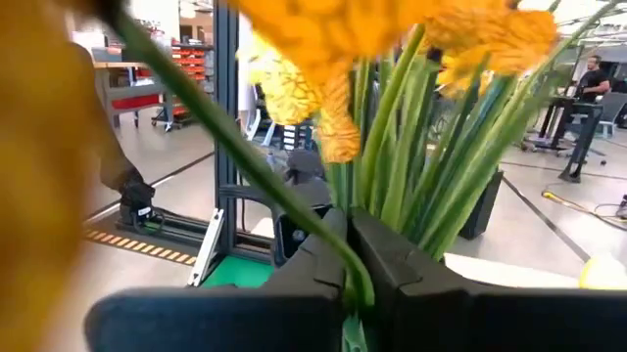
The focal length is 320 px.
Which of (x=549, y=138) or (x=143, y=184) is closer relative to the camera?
(x=143, y=184)

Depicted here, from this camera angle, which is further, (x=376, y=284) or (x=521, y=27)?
(x=521, y=27)

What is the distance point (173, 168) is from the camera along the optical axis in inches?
134.24

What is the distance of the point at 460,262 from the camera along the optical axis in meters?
0.73

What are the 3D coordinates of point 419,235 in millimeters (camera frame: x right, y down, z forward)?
(41, 23, 121)

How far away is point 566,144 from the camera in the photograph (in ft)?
15.11

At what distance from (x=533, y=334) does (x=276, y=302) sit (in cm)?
2.9

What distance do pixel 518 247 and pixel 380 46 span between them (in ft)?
9.78

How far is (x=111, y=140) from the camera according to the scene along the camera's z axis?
651mm

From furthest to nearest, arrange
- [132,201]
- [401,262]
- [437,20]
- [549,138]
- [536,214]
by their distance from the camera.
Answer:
[549,138], [536,214], [132,201], [437,20], [401,262]

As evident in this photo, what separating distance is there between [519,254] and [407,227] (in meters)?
2.82

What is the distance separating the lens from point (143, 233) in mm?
730

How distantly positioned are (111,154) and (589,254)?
10.615 feet

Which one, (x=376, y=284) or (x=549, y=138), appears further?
(x=549, y=138)

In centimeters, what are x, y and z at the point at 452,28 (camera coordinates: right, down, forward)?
(4.4, -4.6, 9.9)

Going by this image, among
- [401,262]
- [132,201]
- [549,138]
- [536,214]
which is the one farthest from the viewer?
[549,138]

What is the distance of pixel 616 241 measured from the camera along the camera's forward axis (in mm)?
2747

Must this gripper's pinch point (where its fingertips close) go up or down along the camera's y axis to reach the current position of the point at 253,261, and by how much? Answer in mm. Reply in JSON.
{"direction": "down", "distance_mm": 169}

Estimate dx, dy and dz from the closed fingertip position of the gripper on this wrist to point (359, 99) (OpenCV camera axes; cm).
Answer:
(0.6, -4.5, 0.2)

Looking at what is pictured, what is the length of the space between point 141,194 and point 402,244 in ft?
2.48

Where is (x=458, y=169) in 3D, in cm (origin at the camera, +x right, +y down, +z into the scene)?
(5.5, -0.2, 12.0)

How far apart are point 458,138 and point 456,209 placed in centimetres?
2.7

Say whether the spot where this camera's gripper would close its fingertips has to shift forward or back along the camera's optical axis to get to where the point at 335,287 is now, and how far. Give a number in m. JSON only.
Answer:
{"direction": "back", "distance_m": 0.049}

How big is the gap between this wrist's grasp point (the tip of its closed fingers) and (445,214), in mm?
42

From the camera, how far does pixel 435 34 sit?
100mm

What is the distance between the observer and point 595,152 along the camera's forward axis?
4651 millimetres

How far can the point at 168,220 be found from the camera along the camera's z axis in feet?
2.56
